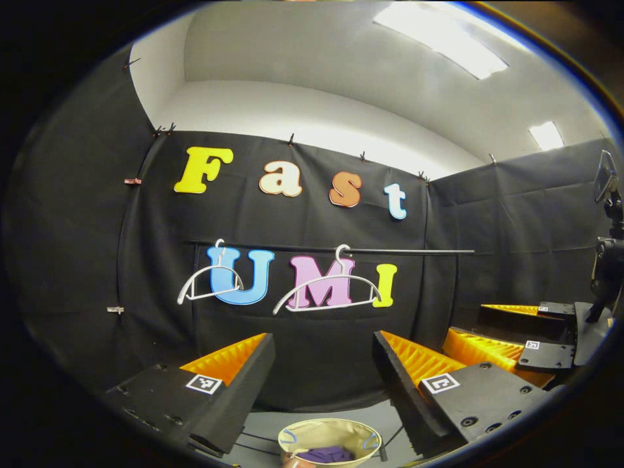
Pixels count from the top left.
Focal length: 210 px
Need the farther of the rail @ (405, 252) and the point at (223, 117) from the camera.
The point at (223, 117).
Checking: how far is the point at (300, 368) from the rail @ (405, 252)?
87.8 cm.
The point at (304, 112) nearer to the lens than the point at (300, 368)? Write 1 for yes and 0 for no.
0
